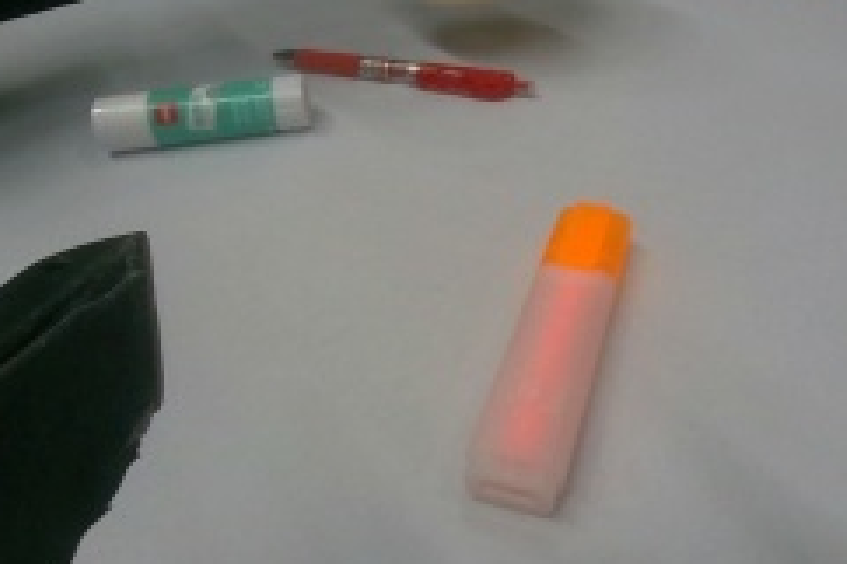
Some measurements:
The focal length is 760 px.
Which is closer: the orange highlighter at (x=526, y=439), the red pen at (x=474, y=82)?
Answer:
orange highlighter
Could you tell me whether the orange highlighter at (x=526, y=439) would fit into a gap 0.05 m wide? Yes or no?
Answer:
yes
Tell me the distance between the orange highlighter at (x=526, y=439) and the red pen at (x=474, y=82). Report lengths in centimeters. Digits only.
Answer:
21.6
